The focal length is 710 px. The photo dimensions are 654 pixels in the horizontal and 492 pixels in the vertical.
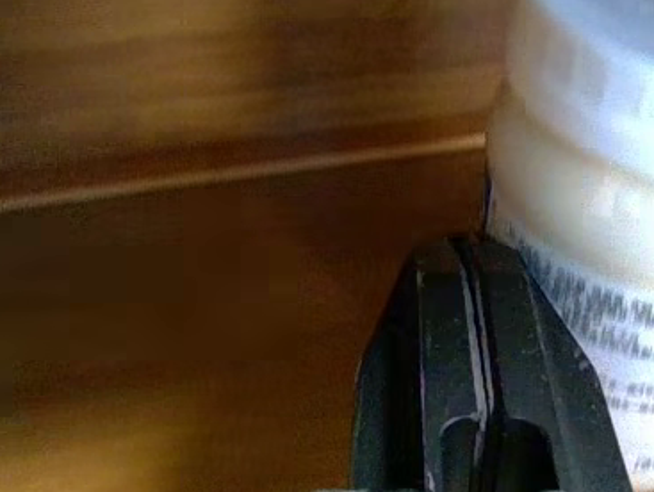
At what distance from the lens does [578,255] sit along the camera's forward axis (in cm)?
8.7

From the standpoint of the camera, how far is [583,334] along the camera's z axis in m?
0.089

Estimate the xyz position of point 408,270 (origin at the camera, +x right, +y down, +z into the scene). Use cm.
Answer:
(1.0, 0.3, 8.6)

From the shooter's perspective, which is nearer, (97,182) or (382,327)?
(382,327)

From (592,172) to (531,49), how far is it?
0.054 ft

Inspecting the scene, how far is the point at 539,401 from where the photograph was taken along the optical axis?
0.225 feet

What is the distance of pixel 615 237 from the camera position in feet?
0.272

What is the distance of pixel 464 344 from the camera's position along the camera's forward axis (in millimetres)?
75

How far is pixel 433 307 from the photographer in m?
0.079

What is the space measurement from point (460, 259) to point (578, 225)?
0.015 m

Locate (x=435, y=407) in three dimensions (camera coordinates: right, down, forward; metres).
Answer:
(0.011, 0.016, 0.069)

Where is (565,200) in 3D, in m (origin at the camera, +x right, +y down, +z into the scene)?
(0.029, -0.006, 0.084)

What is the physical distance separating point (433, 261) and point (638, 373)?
0.034 meters

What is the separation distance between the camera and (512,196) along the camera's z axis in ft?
0.298

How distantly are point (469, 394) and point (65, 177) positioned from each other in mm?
169

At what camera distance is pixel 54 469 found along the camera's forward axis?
0.497ft

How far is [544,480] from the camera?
0.065m
